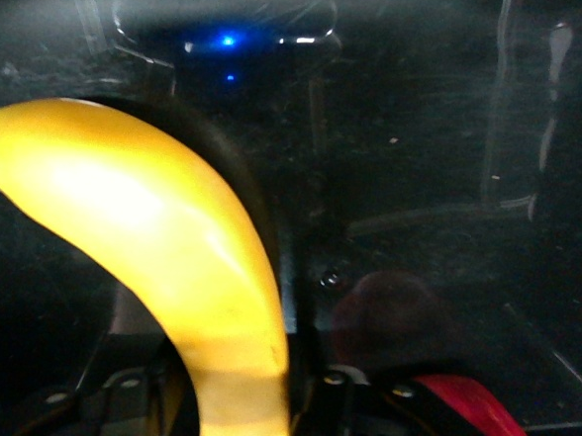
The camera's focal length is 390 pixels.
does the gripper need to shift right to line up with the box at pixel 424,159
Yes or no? yes
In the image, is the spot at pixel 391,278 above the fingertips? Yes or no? Yes.
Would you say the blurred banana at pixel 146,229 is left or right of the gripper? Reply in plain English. Relative to the gripper, the blurred banana at pixel 146,229 is on the left.
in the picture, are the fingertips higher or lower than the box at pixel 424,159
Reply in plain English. The fingertips are lower in the picture.
